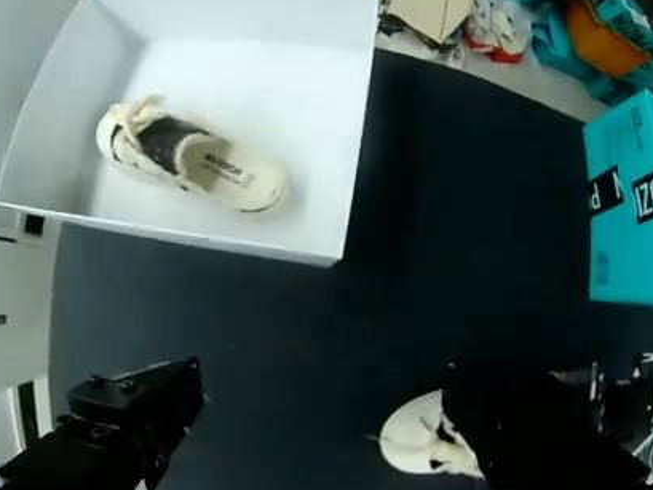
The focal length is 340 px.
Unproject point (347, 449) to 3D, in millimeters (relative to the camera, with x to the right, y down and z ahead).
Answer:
(26, 247, 356)

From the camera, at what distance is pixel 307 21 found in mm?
354

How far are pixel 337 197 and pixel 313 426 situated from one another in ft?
0.893

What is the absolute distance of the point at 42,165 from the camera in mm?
298

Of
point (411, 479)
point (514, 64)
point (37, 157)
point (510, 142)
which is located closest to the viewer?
point (37, 157)

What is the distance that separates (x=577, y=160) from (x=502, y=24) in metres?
1.154

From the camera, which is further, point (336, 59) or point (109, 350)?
point (336, 59)

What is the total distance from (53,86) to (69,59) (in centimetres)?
4.5

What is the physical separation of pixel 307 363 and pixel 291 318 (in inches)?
2.15

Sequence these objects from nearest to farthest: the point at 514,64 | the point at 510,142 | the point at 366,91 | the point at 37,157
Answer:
the point at 366,91
the point at 37,157
the point at 510,142
the point at 514,64

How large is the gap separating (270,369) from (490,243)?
1.011 ft

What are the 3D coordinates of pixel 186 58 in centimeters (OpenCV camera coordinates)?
(-19.9, -26.7, 39.8)

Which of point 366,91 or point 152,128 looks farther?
point 152,128

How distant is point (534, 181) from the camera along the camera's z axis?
405mm

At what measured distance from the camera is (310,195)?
15.14 inches

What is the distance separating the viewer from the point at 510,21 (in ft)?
3.665

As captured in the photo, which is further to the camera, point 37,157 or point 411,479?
point 411,479

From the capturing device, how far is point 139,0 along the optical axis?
0.305 meters

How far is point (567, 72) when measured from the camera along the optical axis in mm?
1247

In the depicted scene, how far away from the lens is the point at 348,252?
15.03 inches

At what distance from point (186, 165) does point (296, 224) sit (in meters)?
0.139

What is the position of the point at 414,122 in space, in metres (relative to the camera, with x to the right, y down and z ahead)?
(0.113, -0.157, 0.404)

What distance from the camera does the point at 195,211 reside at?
1.236 feet
